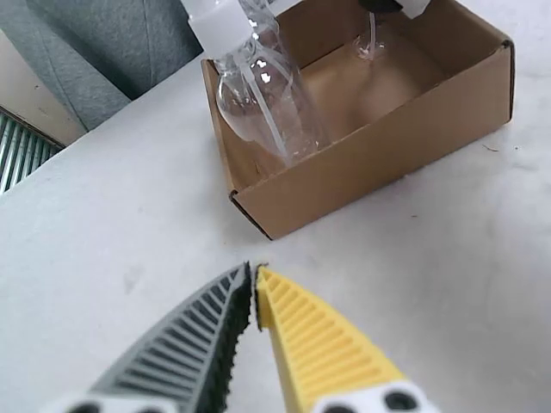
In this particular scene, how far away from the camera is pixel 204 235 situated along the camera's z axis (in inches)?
11.12

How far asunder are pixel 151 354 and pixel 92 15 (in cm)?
44.2

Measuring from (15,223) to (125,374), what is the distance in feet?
1.382

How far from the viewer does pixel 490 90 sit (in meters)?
0.216

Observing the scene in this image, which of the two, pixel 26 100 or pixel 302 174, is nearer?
pixel 302 174

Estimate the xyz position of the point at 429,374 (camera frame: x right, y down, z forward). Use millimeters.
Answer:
(66, 72, 167)

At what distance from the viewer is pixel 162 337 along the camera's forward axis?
9.7 cm

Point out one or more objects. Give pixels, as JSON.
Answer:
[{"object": "clear bottle", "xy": [263, 95]}]

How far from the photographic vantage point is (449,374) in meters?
0.164

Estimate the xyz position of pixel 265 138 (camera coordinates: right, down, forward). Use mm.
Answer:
(-5, -39, 217)

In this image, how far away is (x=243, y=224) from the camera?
273mm

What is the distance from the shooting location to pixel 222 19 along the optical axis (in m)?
0.158

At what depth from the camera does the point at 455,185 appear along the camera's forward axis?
21.7 cm

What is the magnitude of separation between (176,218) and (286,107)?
0.475 ft

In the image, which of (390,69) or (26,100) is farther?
(26,100)

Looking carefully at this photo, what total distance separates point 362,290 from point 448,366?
5.2cm

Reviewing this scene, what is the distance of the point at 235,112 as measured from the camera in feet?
0.674
